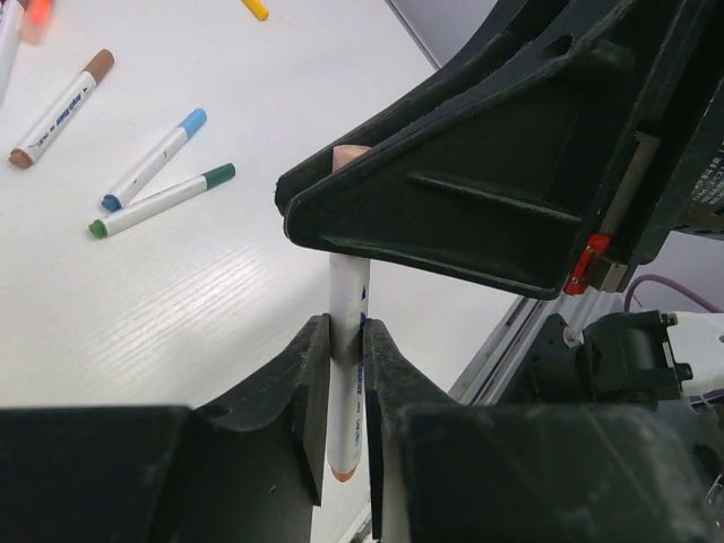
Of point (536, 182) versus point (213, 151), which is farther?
point (213, 151)

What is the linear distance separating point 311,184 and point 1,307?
0.242m

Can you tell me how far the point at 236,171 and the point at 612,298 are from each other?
56.6cm

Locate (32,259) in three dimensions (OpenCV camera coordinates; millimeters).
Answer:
(-211, -12, 278)

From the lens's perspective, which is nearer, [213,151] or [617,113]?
[617,113]

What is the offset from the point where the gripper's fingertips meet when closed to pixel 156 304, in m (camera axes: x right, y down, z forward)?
(-0.140, 0.003, 0.160)

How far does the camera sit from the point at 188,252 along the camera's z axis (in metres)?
0.335

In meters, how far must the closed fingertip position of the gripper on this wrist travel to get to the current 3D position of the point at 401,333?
0.276

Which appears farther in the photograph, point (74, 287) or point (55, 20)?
point (55, 20)

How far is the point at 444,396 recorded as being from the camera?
8.0 cm

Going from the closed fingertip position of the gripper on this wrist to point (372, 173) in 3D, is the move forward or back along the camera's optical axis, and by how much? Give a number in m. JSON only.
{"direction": "back", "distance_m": 0.029}

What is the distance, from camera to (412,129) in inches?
4.74

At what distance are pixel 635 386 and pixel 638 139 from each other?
0.321 m

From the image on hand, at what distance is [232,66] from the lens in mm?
423

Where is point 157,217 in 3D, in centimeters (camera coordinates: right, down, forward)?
(-15.6, -4.5, 33.2)

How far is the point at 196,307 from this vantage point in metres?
0.324

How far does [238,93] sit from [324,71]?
122 mm

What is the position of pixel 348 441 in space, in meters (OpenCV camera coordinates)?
(-0.006, 0.062, 0.167)

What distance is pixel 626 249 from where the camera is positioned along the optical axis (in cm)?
13.5

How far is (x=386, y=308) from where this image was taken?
0.420 m

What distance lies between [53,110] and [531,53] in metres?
0.333

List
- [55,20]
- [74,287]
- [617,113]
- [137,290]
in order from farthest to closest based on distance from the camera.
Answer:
1. [55,20]
2. [137,290]
3. [74,287]
4. [617,113]

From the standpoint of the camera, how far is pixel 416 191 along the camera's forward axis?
0.406 ft

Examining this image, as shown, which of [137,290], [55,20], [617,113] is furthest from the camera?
[55,20]

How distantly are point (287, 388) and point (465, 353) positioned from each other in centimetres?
39.2

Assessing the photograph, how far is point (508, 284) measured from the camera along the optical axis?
0.440 ft

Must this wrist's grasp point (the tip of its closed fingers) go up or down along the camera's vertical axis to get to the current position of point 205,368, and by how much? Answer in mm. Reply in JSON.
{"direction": "down", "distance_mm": 48}
